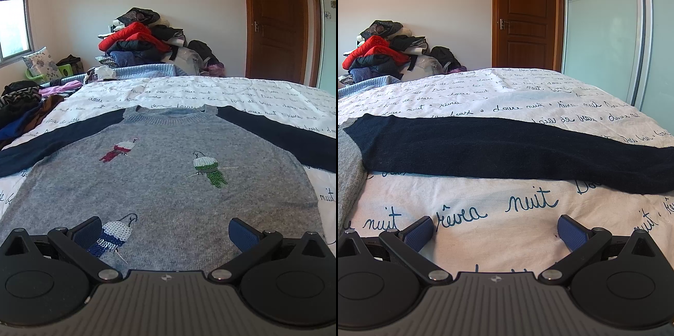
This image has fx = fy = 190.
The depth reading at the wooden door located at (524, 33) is 201.4 cm.
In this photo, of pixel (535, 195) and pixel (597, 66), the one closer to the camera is pixel (535, 195).
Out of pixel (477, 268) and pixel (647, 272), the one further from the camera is pixel (477, 268).
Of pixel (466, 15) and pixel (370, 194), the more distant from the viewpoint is pixel (466, 15).
